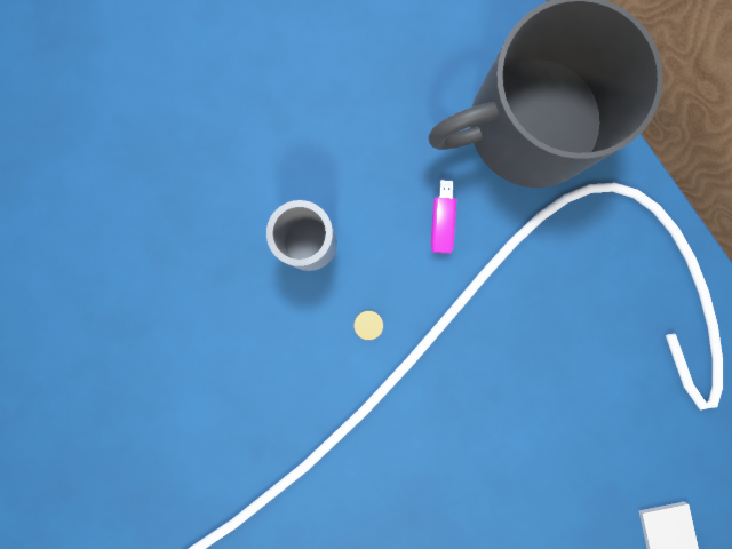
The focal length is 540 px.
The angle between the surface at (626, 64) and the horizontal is 90°.
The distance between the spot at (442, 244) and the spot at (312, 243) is 3 inches.
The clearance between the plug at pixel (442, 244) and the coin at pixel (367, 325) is 2 inches.
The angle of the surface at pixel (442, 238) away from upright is 89°.
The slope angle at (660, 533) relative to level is 0°.
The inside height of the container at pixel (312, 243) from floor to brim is 2 inches.
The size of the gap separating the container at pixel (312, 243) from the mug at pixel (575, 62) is 3 inches.
